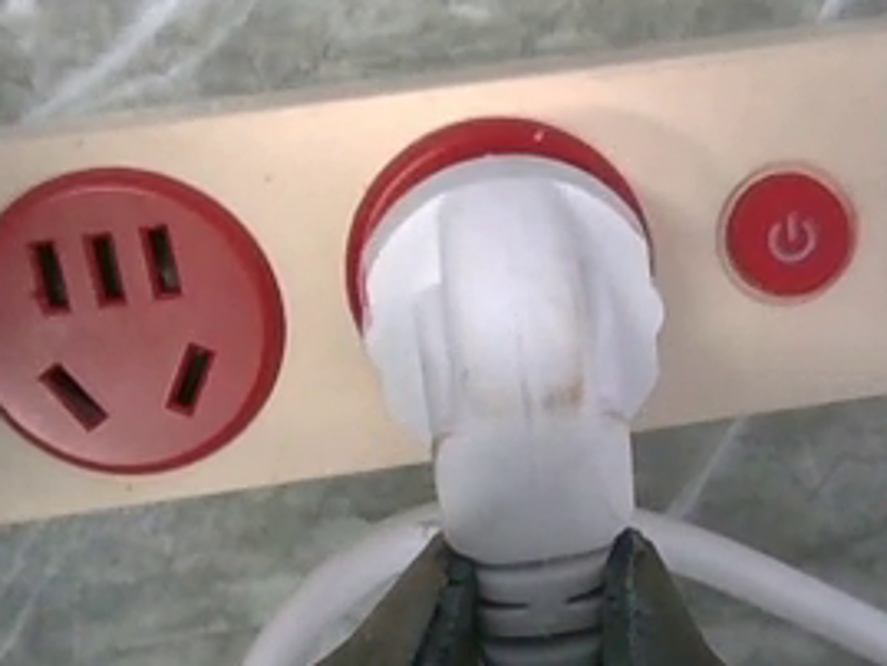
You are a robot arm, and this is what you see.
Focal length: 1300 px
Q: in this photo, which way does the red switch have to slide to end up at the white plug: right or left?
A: left
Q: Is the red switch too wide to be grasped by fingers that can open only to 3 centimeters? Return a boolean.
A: False
